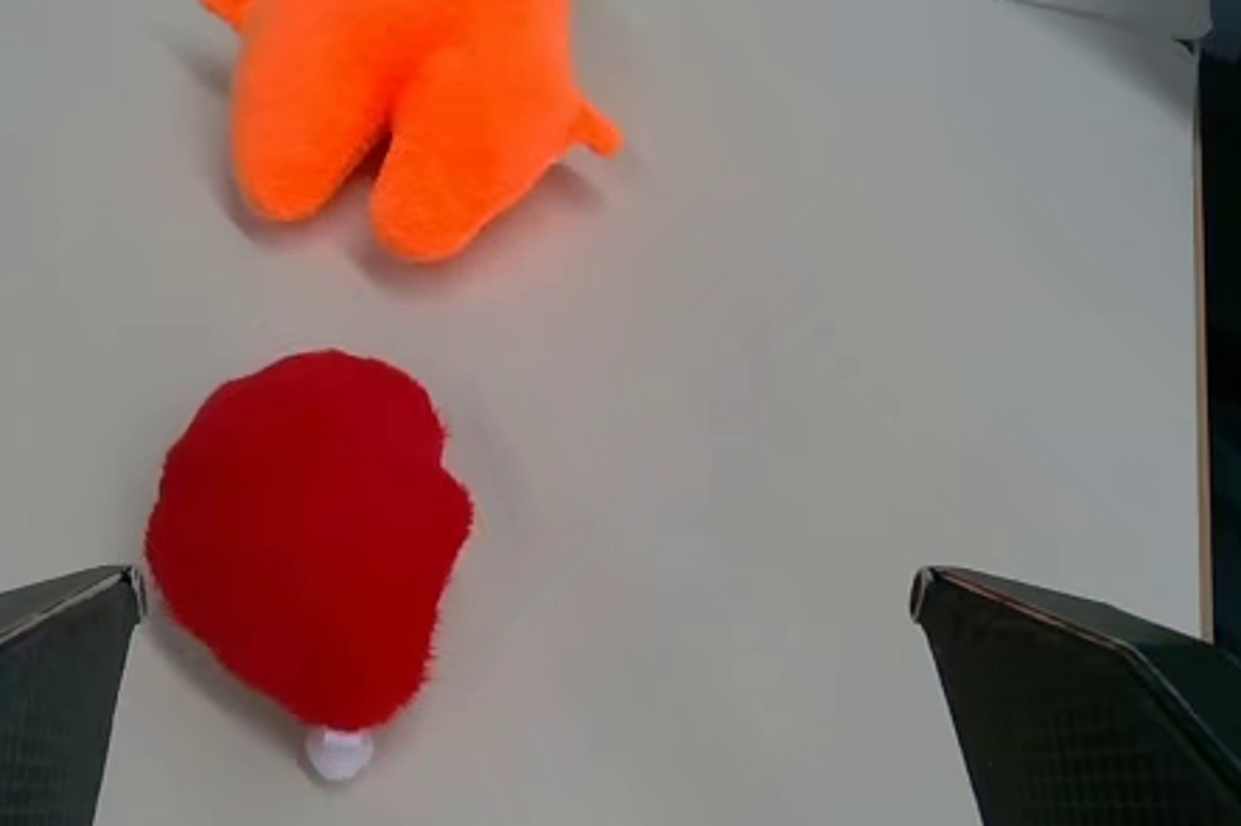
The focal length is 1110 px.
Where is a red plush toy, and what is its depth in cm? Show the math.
Position in the image: (312, 533)
Endpoints: (206, 404), (434, 651)
Size in pixels = √((434 - 206)² + (651 - 404)²) = 336 px
Real size ≈ 7.0 cm
Distance = focal length × real size / size in pixels = 1110 × 7.0 / 336 = 23.1 cm
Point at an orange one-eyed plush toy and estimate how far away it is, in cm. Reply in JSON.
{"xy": [404, 43], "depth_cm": 27.3}
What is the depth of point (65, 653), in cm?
8.6
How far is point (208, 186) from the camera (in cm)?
31.1
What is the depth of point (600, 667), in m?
0.247
